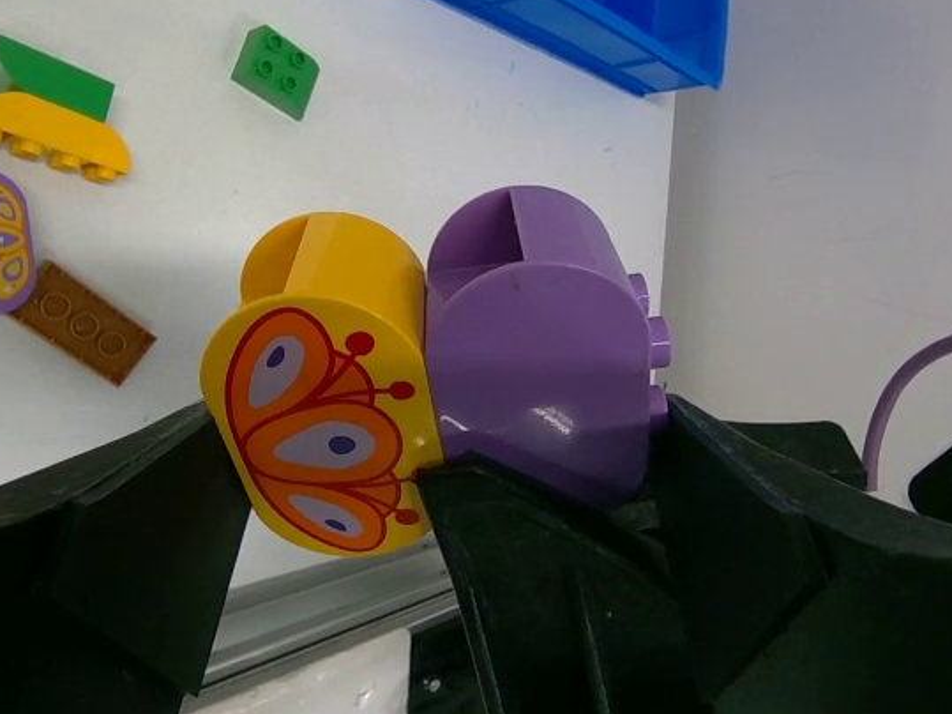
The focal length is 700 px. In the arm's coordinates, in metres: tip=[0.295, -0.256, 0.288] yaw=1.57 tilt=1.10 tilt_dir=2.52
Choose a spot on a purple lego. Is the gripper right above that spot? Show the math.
Purple lego: at (544, 347)
Spot straight below the gripper: (452, 403)
Error right in the image ≈ -0.015 m (measured in the arm's xy plane; from this camera angle, the point appears right of the landing spot)
Error up in the image ≈ 0.016 m
Image right, in the arm's axes = (cos(yaw), sin(yaw)) = (cos(1.57), sin(1.57)) = (0.001, 1.000)
Image up, in the arm's axes = (-sin(yaw), cos(yaw)) = (-1.000, 0.001)
Move = error right × image right + error up × image up = -0.015 × (0.001, 1.000) + 0.016 × (-1.000, 0.001) = (-0.016, -0.015) m
Goal = tip + move = (0.295, -0.256) + (-0.016, -0.015) = (0.279, -0.271) m
Length of the move = √((-0.016)² + (-0.015)²) = 0.022 m
Lined up (within 0.02 m)? 0.022 ≥ 0.02, so no
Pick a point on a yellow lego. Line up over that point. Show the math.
Yellow lego: at (313, 373)
Spot straight below the gripper: (452, 403)
Error right in the image ≈ -0.039 m
Error up in the image ≈ 0.011 m
Image right, in the arm's axes = (cos(yaw), sin(yaw)) = (cos(1.57), sin(1.57)) = (0.001, 1.000)
Image up, in the arm's axes = (-sin(yaw), cos(yaw)) = (-1.000, 0.001)
Move = error right × image right + error up × image up = -0.039 × (0.001, 1.000) + 0.011 × (-1.000, 0.001) = (-0.011, -0.039) m
Goal = tip + move = (0.295, -0.256) + (-0.011, -0.039) = (0.284, -0.295) m
Length of the move = √((-0.011)² + (-0.039)²) = 0.041 m
Lined up before the move (within 0.02 m)? 0.041 ≥ 0.02, so no
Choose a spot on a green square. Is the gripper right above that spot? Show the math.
Green square: at (274, 68)
Spot straight below the gripper: (452, 403)
Error right in the image ≈ 0.113 m (measured in the arm's xy plane; from this camera angle, the point appears left of the landing spot)
Error up in the image ≈ 0.142 m
Image right, in the arm's axes = (cos(yaw), sin(yaw)) = (cos(1.57), sin(1.57)) = (0.001, 1.000)
Image up, in the arm's axes = (-sin(yaw), cos(yaw)) = (-1.000, 0.001)
Move = error right × image right + error up × image up = 0.113 × (0.001, 1.000) + 0.142 × (-1.000, 0.001) = (-0.142, 0.113) m
Goal = tip + move = (0.295, -0.256) + (-0.142, 0.113) = (0.153, -0.143) m
Length of the move = √((-0.142)² + 0.113²) = 0.181 m
Lined up (within 0.02 m)? 0.181 ≥ 0.02, so no
